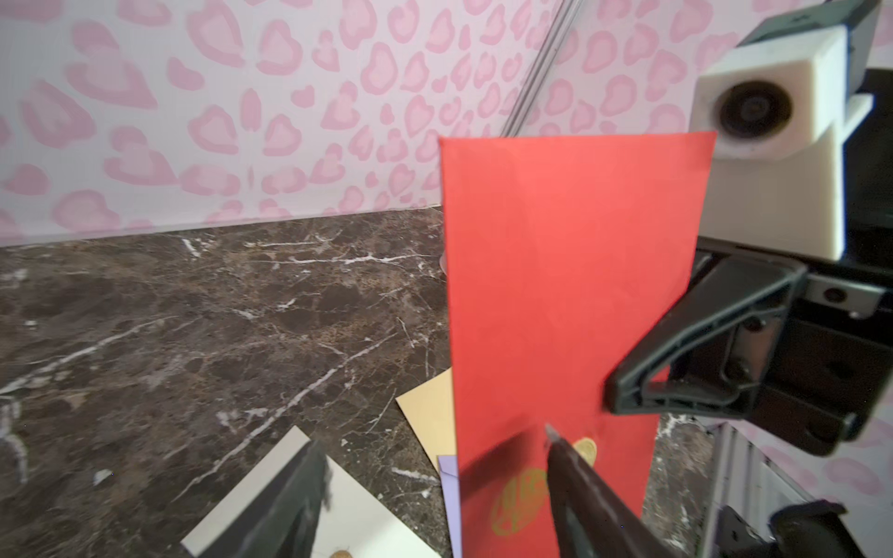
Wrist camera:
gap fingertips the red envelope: 7.6 cm
